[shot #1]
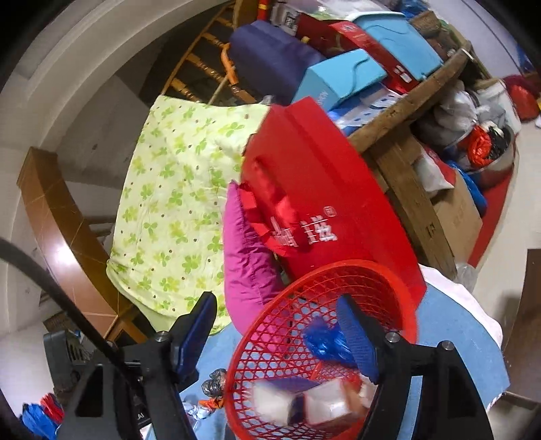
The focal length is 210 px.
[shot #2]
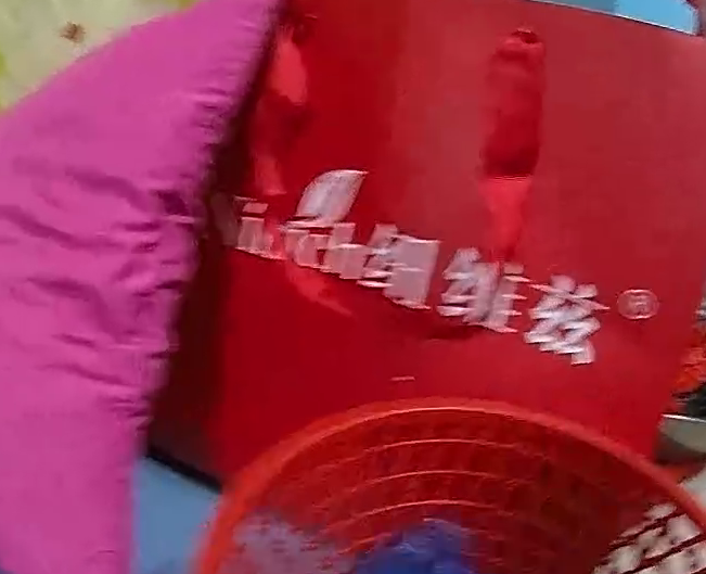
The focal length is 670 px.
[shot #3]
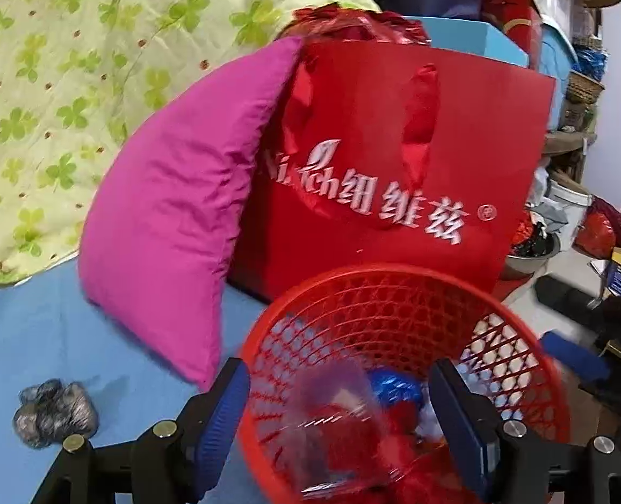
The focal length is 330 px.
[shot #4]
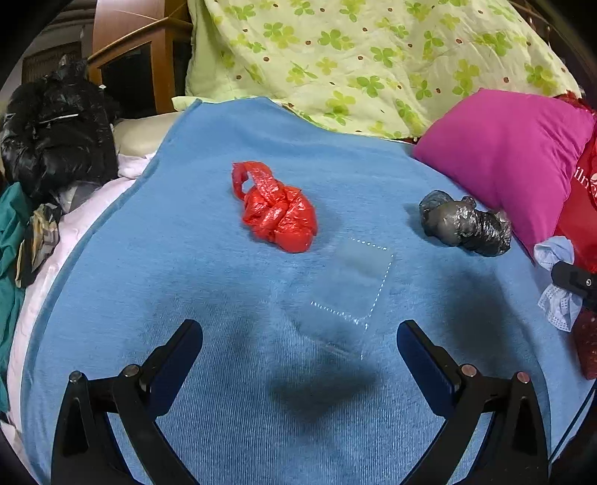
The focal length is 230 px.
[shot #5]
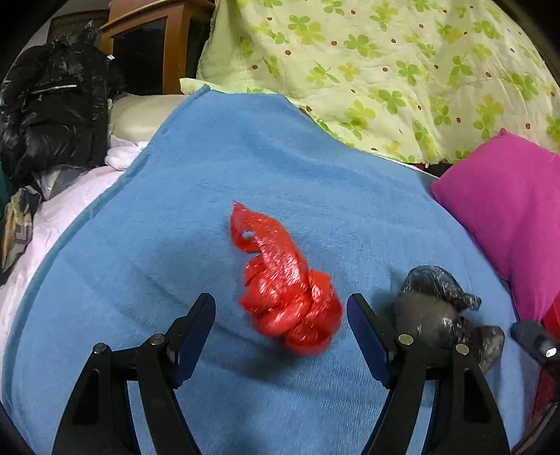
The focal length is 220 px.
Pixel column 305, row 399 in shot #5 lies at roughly 5 inches from the camera.
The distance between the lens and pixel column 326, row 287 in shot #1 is 11 inches.
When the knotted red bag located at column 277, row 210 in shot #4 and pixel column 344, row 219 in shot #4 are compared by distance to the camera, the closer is the knotted red bag located at column 277, row 210 in shot #4.
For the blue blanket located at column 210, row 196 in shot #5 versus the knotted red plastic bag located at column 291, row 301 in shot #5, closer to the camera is the knotted red plastic bag.
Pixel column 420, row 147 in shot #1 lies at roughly 17 inches from the camera.
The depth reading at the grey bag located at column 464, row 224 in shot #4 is 7 inches.
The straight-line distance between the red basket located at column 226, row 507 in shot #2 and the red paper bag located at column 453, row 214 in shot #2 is 7 inches.
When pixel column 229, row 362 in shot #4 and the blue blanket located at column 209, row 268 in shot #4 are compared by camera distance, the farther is the blue blanket located at column 209, row 268 in shot #4.
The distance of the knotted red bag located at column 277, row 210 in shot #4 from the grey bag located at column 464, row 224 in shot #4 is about 8 inches.
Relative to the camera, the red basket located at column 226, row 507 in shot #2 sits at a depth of 9 inches.
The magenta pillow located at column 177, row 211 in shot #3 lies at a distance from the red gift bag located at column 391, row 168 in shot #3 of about 8 inches.
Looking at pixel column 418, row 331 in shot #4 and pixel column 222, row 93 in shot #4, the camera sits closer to pixel column 418, row 331 in shot #4.
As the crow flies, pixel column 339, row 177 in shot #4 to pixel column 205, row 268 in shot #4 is 9 inches.
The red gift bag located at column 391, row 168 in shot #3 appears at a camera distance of 11 inches.
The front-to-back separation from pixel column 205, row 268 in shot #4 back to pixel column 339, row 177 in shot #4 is 5 inches.
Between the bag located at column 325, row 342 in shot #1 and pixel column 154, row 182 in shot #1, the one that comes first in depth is the bag located at column 325, row 342 in shot #1.
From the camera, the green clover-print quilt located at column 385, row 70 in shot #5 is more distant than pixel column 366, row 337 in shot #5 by 16 inches.
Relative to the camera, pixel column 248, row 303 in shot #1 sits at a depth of 17 inches.
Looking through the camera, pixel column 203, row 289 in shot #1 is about 43 inches away.
